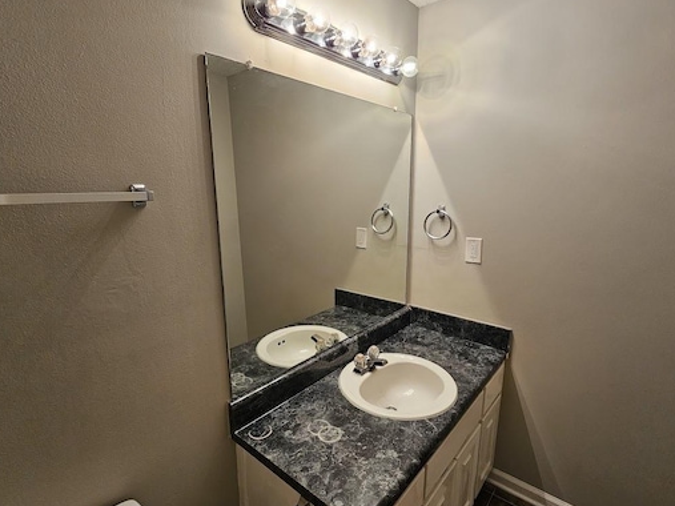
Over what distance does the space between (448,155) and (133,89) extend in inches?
52.7

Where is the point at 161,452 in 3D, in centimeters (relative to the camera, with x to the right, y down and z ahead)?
(-49, 56, 98)

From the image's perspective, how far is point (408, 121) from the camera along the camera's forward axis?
1.78 meters

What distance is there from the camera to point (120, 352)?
88cm

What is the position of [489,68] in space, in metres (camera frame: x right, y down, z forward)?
(0.67, -0.80, 1.55)

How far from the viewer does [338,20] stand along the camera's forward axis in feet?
4.30

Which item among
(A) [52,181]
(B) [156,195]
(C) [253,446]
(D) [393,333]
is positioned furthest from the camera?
(D) [393,333]

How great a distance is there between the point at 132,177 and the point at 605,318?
5.67 feet

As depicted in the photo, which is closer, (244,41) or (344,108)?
(244,41)

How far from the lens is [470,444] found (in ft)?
4.60

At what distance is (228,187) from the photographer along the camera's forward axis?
1.08 meters

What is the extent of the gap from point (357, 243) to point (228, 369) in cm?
86

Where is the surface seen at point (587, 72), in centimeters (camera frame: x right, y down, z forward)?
(95, -68, 133)

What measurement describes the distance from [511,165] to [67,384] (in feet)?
5.59

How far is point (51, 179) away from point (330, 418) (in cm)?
101

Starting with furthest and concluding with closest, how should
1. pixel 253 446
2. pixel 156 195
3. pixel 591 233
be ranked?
pixel 591 233, pixel 253 446, pixel 156 195

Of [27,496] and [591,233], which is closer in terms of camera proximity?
[27,496]

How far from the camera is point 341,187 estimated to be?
5.31ft

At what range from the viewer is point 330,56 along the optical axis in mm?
1314

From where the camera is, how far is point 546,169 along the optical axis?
1460 millimetres

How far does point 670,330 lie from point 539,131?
905 millimetres

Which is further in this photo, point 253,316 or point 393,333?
point 393,333

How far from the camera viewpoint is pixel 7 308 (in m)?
0.71
